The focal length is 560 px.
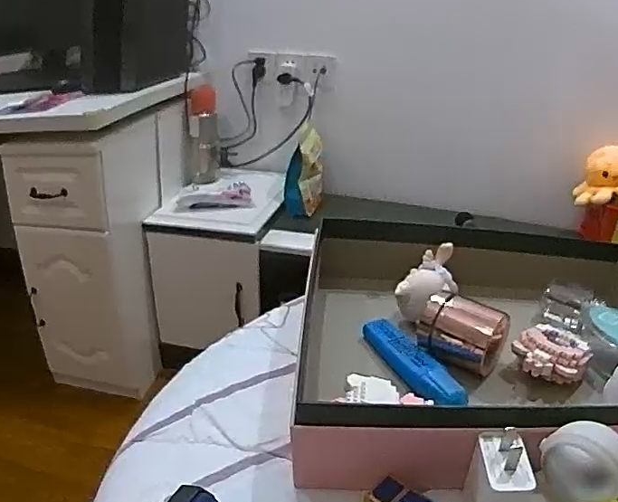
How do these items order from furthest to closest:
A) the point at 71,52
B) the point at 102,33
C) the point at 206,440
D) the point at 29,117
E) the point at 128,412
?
1. the point at 71,52
2. the point at 128,412
3. the point at 102,33
4. the point at 29,117
5. the point at 206,440

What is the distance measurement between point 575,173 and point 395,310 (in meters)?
1.17

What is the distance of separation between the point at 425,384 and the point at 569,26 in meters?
1.25

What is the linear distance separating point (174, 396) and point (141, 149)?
40.12 inches

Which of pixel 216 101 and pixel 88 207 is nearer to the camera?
pixel 88 207

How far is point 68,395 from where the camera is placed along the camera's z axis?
1384 millimetres

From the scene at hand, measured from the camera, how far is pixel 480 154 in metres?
1.43

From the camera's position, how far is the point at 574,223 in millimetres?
1426

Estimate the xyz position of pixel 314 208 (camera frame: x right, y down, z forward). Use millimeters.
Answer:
(12, -110, 1449)

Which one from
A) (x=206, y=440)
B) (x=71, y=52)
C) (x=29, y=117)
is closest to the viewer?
(x=206, y=440)

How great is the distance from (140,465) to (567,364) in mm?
277

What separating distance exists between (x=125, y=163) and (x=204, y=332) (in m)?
0.48

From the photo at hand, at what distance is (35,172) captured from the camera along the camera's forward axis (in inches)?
44.58

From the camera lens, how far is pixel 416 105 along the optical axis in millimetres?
1421

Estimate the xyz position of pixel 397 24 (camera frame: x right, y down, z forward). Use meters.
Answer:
(0.199, -0.586, 1.348)

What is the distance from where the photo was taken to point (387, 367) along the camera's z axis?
370mm

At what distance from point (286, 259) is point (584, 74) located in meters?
0.88

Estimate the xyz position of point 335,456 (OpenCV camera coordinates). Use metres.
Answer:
(0.011, 0.103, 0.269)

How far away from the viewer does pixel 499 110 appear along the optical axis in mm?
1367

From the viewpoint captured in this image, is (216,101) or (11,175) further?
(216,101)

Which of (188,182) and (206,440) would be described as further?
(188,182)

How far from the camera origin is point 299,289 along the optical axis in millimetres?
1314

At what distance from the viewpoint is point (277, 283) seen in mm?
1318
